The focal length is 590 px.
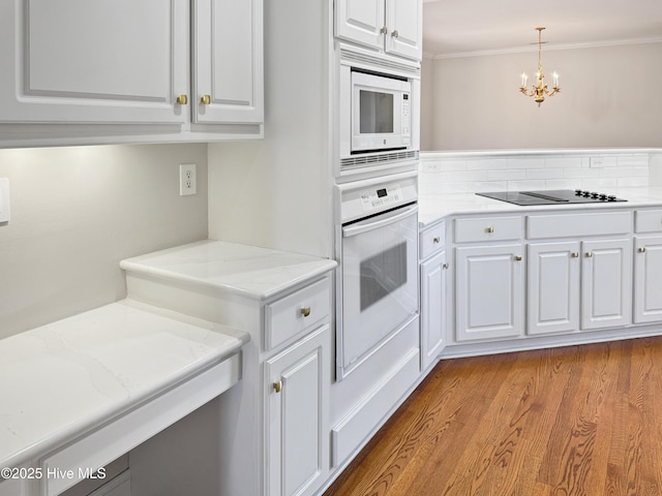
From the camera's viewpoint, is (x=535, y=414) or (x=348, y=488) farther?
(x=535, y=414)

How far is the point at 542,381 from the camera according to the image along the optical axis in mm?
3195

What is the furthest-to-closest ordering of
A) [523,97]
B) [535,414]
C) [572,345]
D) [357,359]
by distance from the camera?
1. [523,97]
2. [572,345]
3. [535,414]
4. [357,359]

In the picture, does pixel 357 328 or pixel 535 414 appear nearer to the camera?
pixel 357 328

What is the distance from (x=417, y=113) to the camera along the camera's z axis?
2.72 metres

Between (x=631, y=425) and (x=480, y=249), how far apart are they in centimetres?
118

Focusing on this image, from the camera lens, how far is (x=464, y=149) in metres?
8.41

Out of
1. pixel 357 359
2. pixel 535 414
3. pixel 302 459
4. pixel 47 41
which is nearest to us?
pixel 47 41

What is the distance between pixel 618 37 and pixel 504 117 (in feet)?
5.44

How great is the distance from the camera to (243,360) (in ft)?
5.57

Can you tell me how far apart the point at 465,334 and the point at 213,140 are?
2.17m

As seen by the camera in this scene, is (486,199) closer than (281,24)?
No

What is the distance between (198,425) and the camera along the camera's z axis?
1806 millimetres

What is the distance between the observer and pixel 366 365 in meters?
2.39

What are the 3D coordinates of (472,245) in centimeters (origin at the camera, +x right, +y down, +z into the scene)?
(80, -1, 338)

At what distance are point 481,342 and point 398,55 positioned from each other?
186cm

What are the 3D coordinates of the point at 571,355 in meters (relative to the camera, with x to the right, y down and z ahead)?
(1.45, 0.65, 3.56)

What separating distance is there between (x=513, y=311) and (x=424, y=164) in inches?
45.7

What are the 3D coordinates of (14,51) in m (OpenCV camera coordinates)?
(-0.64, -0.40, 1.21)

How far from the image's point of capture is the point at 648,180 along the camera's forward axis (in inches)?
174

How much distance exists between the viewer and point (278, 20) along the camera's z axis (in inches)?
80.3

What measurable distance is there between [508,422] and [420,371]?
1.64ft

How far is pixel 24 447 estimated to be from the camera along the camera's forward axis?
1.08m
